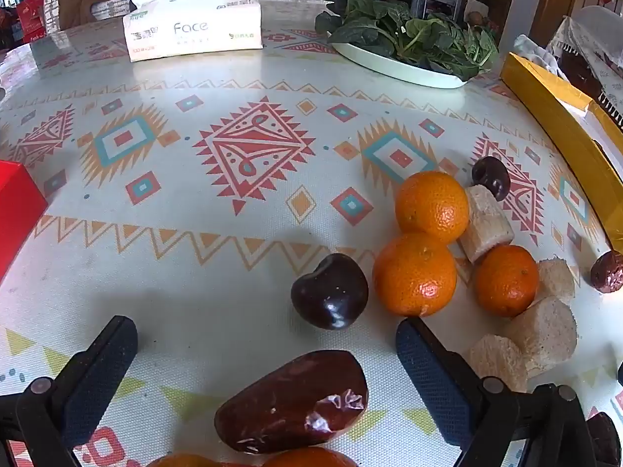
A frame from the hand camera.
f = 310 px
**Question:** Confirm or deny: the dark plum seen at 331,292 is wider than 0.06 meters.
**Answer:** no

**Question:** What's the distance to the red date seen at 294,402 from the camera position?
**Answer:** 7.4 centimeters

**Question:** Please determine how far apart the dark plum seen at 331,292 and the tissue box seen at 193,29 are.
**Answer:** 27.5 centimeters

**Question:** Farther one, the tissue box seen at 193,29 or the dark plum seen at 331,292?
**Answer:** the tissue box

